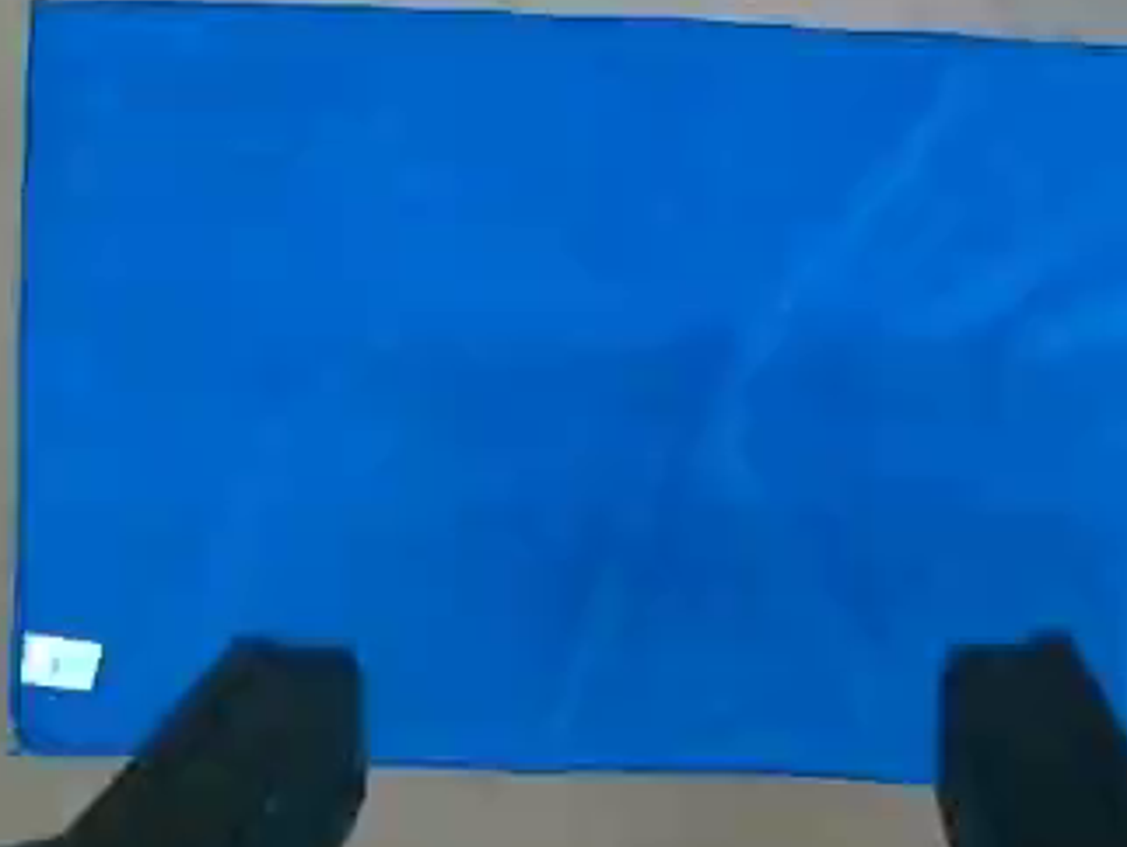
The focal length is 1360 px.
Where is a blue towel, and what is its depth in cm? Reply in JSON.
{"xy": [645, 379], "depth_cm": 60.4}
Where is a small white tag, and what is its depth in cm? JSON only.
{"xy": [61, 663], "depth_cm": 61.3}
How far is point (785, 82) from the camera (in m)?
0.594
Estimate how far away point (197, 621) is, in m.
0.611
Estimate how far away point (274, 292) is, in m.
0.600
